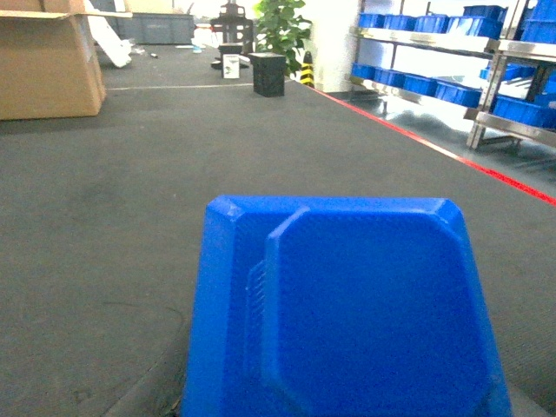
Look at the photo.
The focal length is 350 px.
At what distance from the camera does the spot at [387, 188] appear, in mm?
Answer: 652mm.
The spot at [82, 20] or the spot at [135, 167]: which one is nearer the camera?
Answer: The spot at [135, 167].
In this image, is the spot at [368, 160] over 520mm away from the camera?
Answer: Yes.
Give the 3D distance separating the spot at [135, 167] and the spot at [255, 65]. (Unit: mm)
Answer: 722mm.
